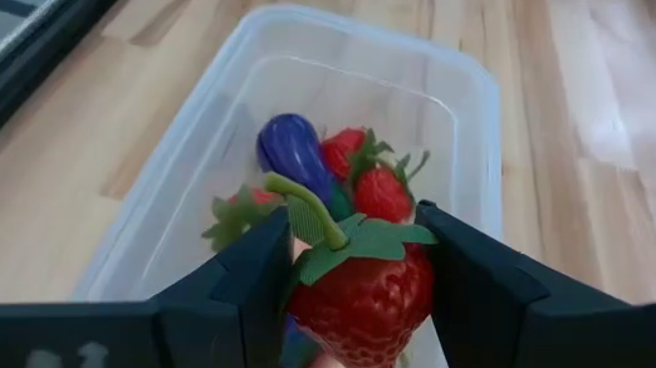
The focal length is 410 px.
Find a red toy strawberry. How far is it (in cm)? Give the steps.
Position in the image: (362, 278)
Endpoints: (314, 339), (359, 215)
Span in the image = sqrt((359 - 314)^2 + (339 - 215)^2) = 132 px
Physical span: about 2.9 cm
Depth = focal length * physical span / span in the image = 410 * 2.9 / 132 = 9.0 cm
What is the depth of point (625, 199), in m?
0.264
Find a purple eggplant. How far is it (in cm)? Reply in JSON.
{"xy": [289, 148], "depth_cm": 21.3}
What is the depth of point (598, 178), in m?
0.271
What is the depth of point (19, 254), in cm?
19.5
